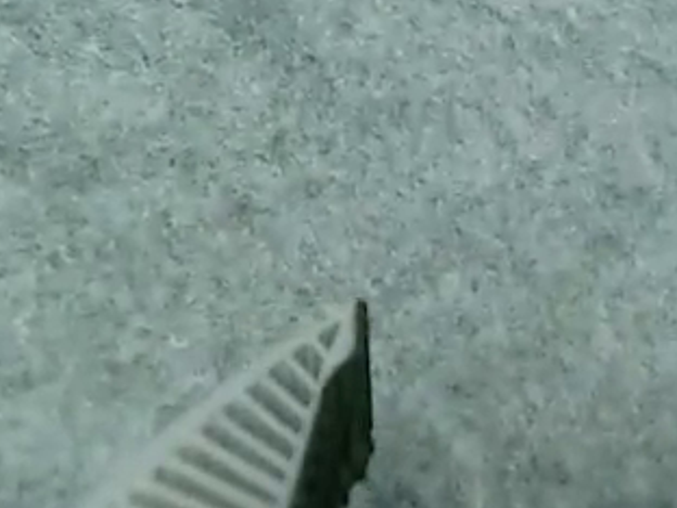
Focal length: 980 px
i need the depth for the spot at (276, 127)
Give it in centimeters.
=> Approximately 20.1 cm.
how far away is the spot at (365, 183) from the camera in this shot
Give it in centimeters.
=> Approximately 20.2 cm.
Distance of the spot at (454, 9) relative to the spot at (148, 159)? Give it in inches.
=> Approximately 3.2 in.
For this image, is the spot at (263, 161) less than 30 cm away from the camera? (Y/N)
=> Y.
